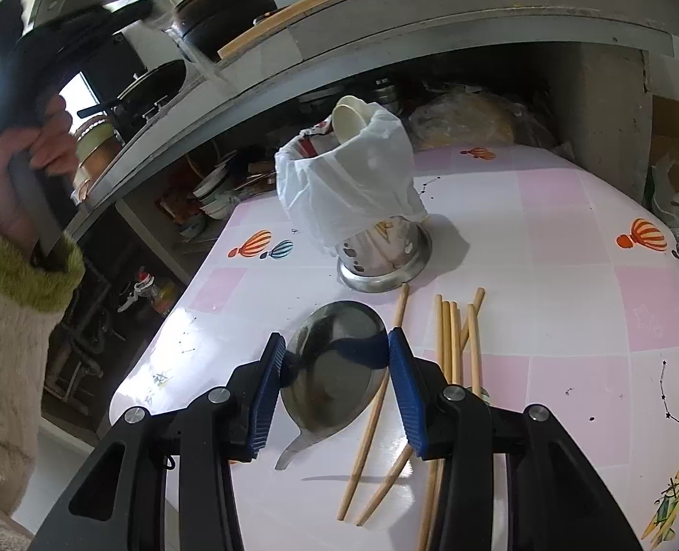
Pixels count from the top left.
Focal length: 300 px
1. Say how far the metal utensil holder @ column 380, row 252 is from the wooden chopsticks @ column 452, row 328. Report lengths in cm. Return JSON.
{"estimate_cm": 10.7}
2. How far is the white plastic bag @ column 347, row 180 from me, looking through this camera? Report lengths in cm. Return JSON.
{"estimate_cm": 22.9}
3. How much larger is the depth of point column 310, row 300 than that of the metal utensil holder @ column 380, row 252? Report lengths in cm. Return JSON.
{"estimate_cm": 6.0}
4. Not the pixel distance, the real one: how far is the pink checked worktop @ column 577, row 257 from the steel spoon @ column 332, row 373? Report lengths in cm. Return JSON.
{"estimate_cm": 28.7}
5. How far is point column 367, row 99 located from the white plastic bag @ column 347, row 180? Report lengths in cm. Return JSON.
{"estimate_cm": 70.1}
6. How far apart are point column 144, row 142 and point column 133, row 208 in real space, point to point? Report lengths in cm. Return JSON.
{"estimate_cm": 52.4}
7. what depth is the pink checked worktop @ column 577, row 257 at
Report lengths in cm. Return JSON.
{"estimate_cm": 23.4}
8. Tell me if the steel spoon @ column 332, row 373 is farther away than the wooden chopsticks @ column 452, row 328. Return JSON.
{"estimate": false}
